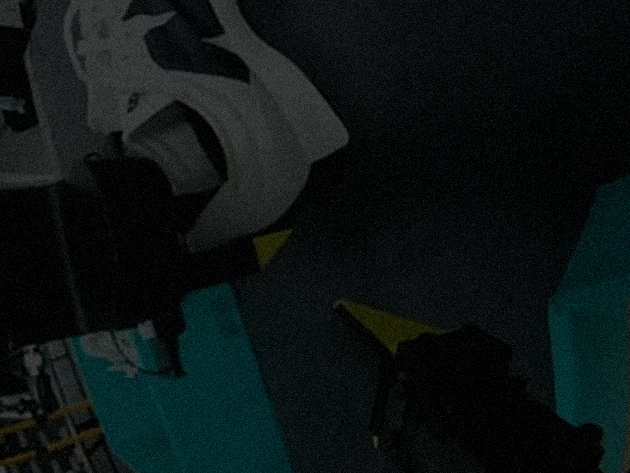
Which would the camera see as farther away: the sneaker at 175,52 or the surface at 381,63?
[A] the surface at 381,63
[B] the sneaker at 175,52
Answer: [A] the surface at 381,63
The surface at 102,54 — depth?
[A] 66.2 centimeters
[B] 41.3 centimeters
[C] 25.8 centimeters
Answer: [C] 25.8 centimeters
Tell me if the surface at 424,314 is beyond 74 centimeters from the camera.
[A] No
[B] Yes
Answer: [A] No
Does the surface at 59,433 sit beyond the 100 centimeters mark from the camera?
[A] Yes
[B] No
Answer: [A] Yes
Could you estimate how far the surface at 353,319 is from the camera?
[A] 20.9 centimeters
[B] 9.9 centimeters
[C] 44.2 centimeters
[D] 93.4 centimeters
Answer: [B] 9.9 centimeters
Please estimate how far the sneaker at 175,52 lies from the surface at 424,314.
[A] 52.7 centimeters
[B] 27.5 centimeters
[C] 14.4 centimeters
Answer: [B] 27.5 centimeters
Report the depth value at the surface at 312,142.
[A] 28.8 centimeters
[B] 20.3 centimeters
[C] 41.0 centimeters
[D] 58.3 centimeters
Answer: [A] 28.8 centimeters
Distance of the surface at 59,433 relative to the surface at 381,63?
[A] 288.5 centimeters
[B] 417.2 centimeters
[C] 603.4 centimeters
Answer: [A] 288.5 centimeters
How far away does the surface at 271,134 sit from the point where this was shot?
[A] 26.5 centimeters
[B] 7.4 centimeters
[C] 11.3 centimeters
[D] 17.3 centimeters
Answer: [A] 26.5 centimeters
